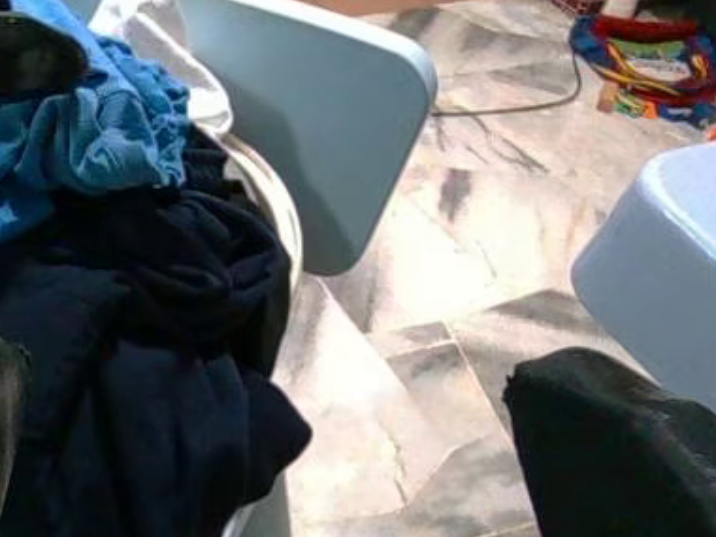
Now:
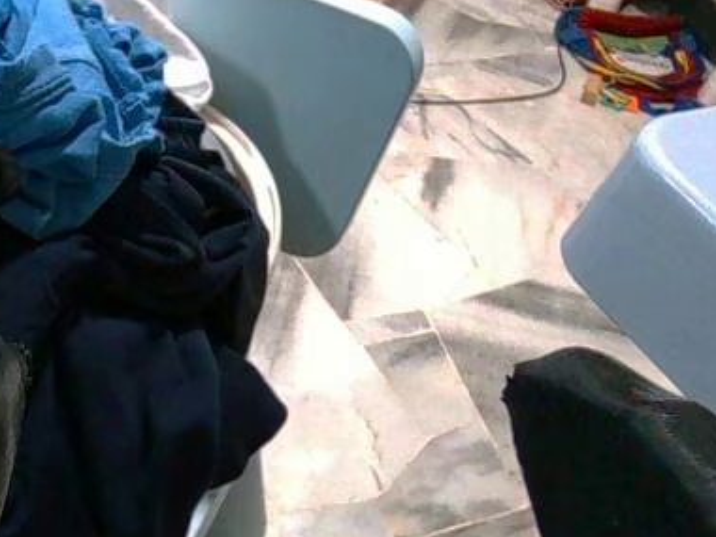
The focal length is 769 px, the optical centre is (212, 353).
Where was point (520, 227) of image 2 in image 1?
[539, 236]
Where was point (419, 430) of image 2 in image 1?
[441, 442]
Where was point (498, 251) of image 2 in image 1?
[517, 261]
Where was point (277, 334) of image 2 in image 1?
[299, 348]
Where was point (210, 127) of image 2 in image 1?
[231, 155]
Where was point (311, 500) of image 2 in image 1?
[335, 513]
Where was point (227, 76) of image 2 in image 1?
[245, 104]
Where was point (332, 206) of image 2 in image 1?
[351, 226]
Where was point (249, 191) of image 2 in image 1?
[271, 218]
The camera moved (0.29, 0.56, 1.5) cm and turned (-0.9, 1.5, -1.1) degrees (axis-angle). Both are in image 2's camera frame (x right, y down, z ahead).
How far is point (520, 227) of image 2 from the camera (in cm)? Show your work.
Same point in image 1: (539, 236)
Lens distortion: small
With the camera's turn undone = (539, 236) rotated by (0.9, -1.5, 1.1) degrees = (519, 231)
Parallax in y = 231 - 227 = 4 px, too small to triangulate
Depth: about 137.5 cm
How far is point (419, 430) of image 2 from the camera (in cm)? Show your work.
Same point in image 1: (441, 442)
Lens distortion: small
With the camera's turn undone = (441, 442) rotated by (0.9, -1.5, 1.1) degrees = (417, 433)
Parallax in y = 433 - 430 = 3 px, too small to triangulate
Depth: about 107.9 cm
